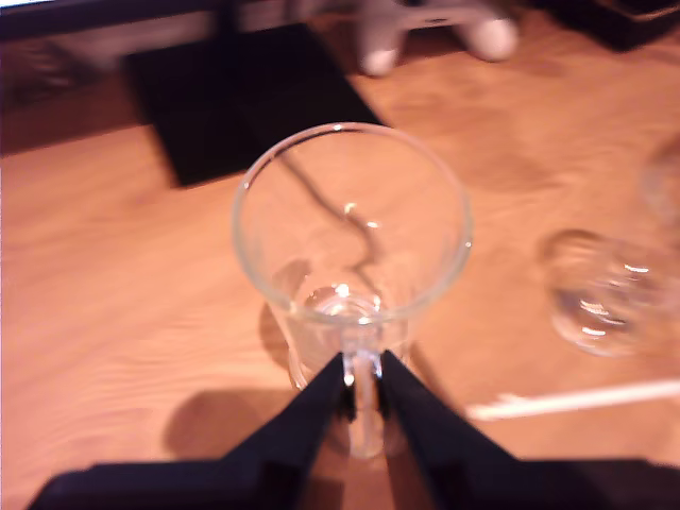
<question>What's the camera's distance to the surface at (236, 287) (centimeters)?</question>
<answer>~31.4 cm</answer>
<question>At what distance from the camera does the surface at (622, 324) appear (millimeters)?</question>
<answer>~321 mm</answer>
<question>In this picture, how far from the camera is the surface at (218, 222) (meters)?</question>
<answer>~0.346 m</answer>
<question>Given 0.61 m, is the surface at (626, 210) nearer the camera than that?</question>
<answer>Yep</answer>
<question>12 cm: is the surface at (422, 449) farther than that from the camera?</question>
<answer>Nope</answer>
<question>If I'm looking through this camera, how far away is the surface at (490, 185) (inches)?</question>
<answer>~15.4 in</answer>
